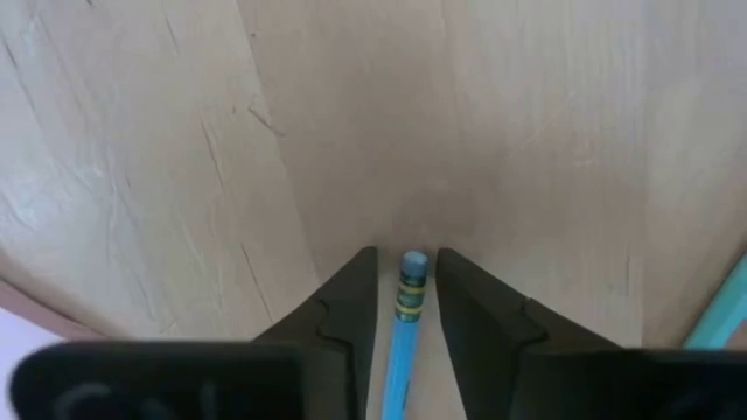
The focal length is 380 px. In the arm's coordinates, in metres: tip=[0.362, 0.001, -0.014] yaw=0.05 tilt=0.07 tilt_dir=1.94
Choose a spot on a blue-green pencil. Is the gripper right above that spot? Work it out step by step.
Blue-green pencil: pixel (409, 315)
Spot straight below the gripper: (408, 273)
Error right in the picture ≈ 0.000 m
Error up in the picture ≈ -0.009 m
Picture right, in the arm's axes = (cos(yaw), sin(yaw)) = (cos(0.05), sin(0.05)) = (0.999, 0.050)
Picture up, in the arm's axes = (-sin(yaw), cos(yaw)) = (-0.050, 0.999)
Move = error right * picture right + error up * picture up = 0.000 * (0.999, 0.050) + (-0.009) * (-0.050, 0.999) = (0.000, -0.009) m
Target = tip + move = (0.362, 0.001) + (0.000, -0.009) = (0.362, -0.008) m
Length of the move = sqrt(0.000^2 + (-0.009)^2) = 0.009 m
Lined up (within 0.02 m)? 0.009 < 0.02, so yes
